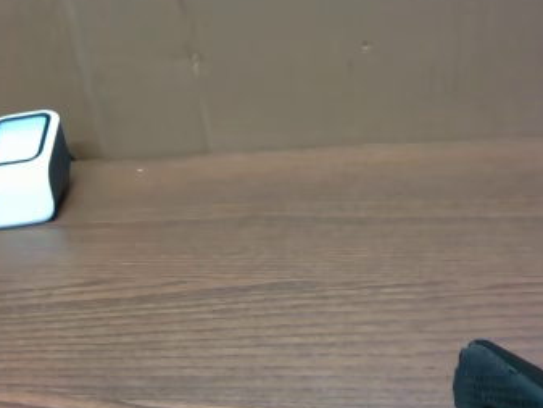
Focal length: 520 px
farther one between pixel column 62, row 342 and pixel column 274, row 218 - pixel column 274, row 218
estimated depth of pixel column 144, row 41 - 59.0 centimetres
greater camera distance (pixel column 152, row 155, pixel column 282, row 224) - pixel column 152, row 155
pixel column 150, row 63 depth from viewpoint - 60.3 centimetres
